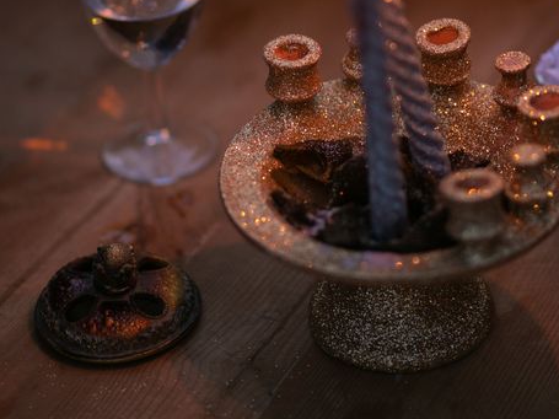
### Check the length of the glitter pedestal base.
It measures roughly 88 mm.

### Which is closer to the camera if you compare the wine glass near (146, 14) and the tall silver candle near (374, 65)?
The tall silver candle.

